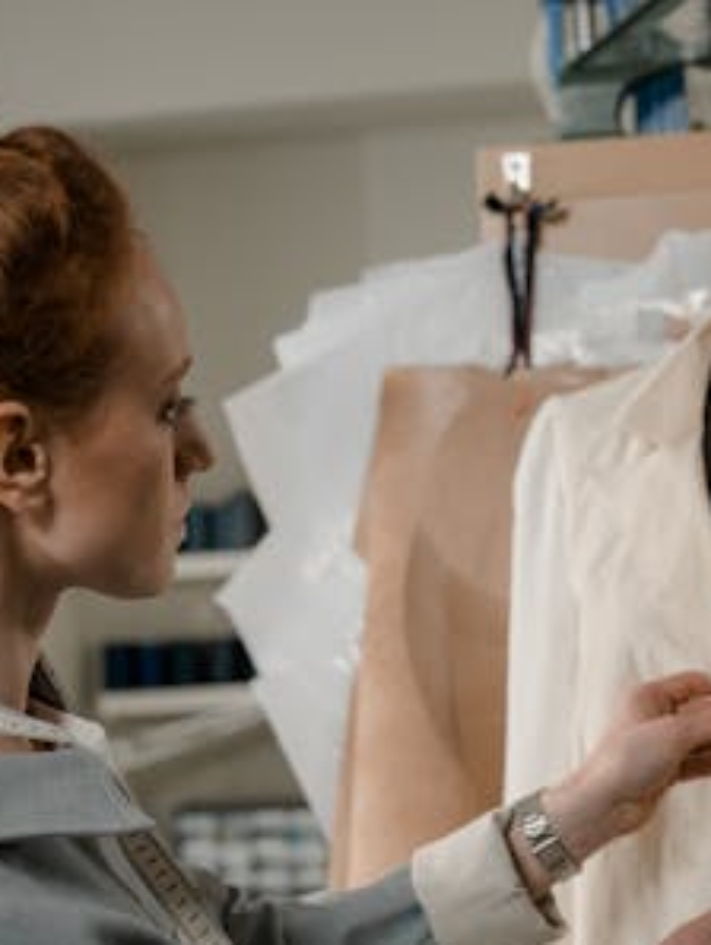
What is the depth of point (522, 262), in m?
2.10
